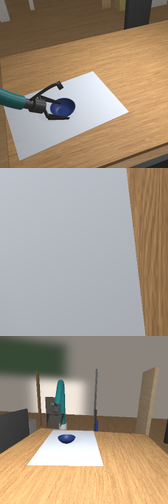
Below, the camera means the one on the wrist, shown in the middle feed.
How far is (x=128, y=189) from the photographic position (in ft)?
1.052

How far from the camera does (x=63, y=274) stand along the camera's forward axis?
0.962ft

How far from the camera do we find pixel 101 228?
1.011 feet

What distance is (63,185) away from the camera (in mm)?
318

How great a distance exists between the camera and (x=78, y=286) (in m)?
0.292

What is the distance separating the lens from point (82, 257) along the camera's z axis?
0.299 m

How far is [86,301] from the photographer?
11.35 inches
